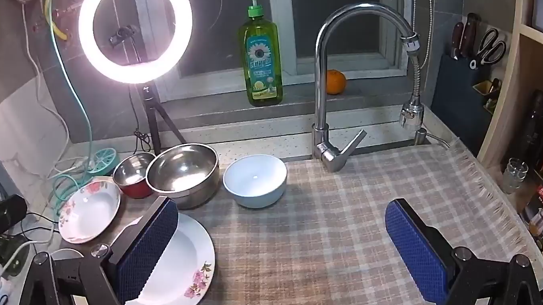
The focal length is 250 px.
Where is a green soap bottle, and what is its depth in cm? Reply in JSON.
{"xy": [258, 34], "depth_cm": 52.6}
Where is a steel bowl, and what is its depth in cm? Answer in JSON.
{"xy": [184, 173], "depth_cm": 46.3}
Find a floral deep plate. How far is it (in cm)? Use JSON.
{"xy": [91, 208], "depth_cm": 42.0}
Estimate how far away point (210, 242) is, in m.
0.338
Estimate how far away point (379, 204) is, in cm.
40.3
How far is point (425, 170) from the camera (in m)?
0.453
